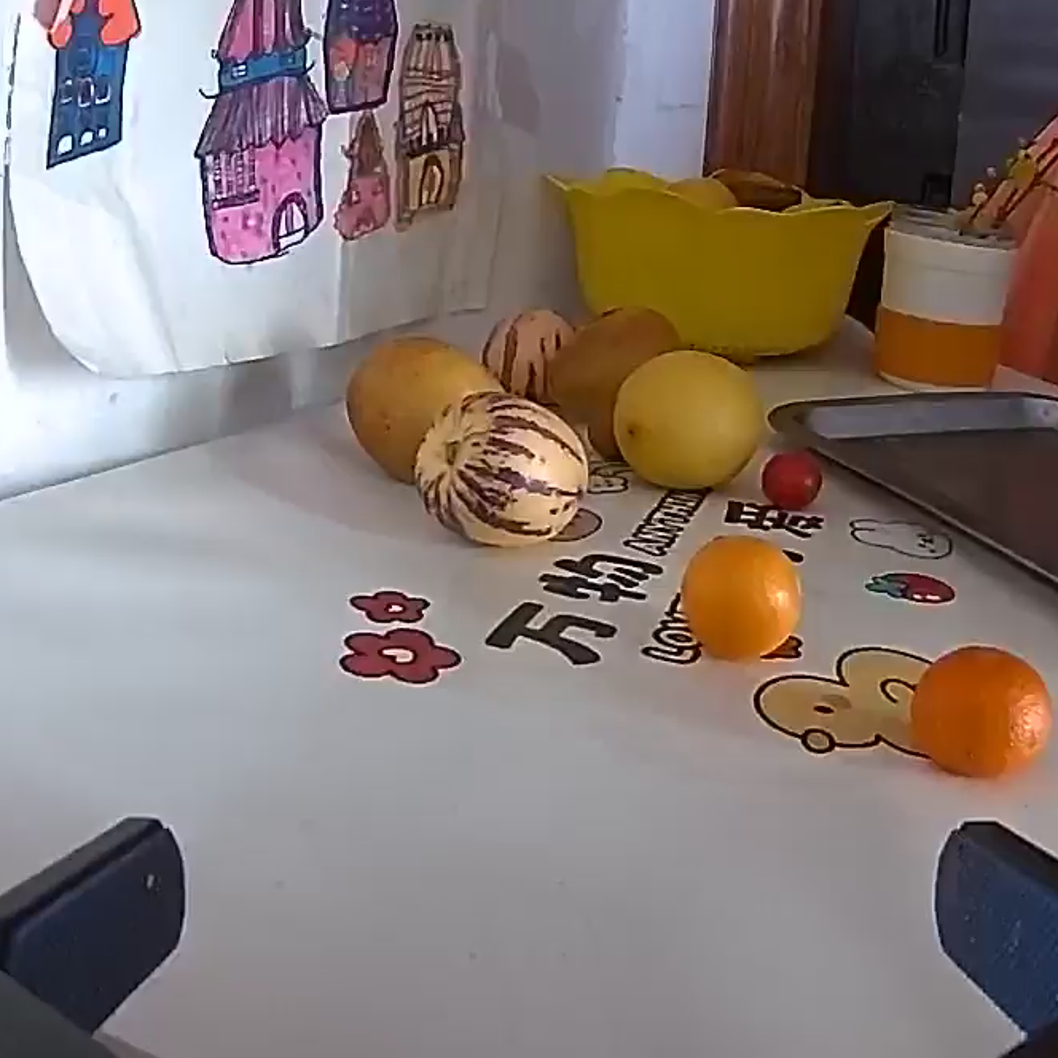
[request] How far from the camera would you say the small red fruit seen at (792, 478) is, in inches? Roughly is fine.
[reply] 17
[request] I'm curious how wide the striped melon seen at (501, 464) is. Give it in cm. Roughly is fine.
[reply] 5
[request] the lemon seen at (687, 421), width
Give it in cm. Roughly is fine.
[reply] 6
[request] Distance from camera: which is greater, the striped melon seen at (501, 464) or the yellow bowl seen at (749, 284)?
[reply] yellow bowl
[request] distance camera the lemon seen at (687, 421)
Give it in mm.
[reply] 431
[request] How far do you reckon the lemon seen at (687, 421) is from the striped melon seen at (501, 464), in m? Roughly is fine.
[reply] 0.11
